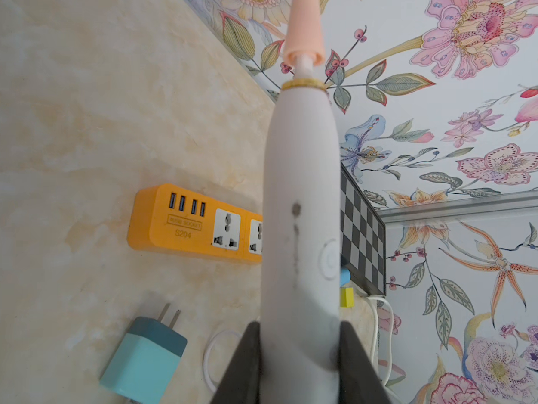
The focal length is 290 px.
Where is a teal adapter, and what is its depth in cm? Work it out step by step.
Position in the image: (146, 360)
Endpoints: (123, 339), (176, 366)
Span in pixels = √((176 − 123)² + (366 − 339)²) = 59 px
True span ≈ 4.3 cm
Depth = focal length × true span / span in pixels = 290 × 4.3 / 59 = 21.1 cm
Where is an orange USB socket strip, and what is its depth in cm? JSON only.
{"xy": [180, 222], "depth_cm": 24.1}
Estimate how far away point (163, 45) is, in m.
0.289
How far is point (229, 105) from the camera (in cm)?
35.7
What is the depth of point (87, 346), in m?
0.198
